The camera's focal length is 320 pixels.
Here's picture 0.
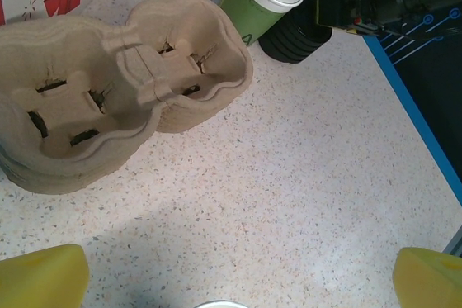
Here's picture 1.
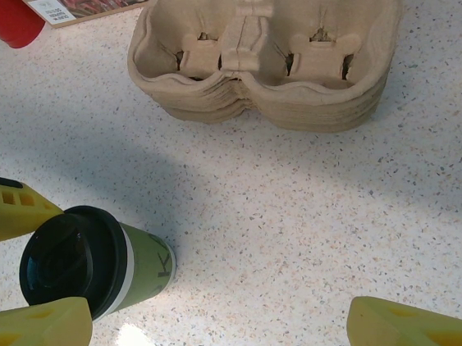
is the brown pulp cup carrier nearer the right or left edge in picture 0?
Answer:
left
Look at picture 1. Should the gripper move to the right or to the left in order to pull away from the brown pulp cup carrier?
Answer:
left
